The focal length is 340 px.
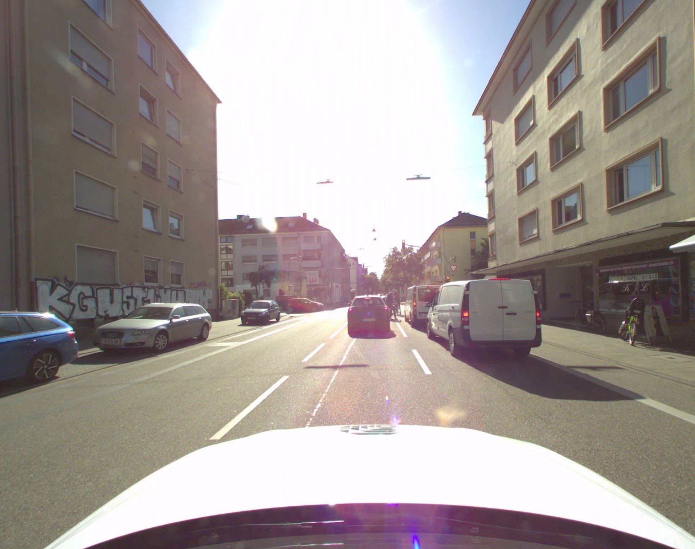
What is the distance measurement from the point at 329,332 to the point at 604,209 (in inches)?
438

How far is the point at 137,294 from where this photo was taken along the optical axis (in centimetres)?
1661

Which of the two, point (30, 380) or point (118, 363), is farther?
point (118, 363)

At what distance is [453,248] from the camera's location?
55.3 metres

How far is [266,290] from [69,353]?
50701 mm

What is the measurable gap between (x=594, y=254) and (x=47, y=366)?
1623cm

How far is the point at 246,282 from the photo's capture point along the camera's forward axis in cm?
5830

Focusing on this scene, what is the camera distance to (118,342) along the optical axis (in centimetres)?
998

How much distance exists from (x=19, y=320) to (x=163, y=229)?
1272 cm

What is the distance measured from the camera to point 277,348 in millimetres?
10649

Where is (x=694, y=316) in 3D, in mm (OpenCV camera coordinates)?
(8739, 1038, 8216)

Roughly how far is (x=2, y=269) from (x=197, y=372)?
8138mm

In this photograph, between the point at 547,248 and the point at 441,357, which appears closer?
the point at 441,357

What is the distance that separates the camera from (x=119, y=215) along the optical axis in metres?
15.8

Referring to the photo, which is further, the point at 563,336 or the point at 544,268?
the point at 544,268

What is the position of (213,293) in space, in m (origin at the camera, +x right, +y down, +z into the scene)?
(-9.07, 1.33, 23.93)

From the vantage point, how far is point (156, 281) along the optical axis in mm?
18363

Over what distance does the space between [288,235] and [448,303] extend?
5101 cm

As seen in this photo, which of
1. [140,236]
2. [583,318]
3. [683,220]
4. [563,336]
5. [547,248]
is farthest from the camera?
[140,236]

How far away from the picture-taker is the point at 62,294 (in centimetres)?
1274

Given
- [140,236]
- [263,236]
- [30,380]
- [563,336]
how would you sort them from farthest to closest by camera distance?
[263,236], [140,236], [563,336], [30,380]

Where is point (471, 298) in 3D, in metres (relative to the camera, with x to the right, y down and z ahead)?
(2.83, 0.53, 7.64)

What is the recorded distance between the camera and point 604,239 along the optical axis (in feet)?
32.9
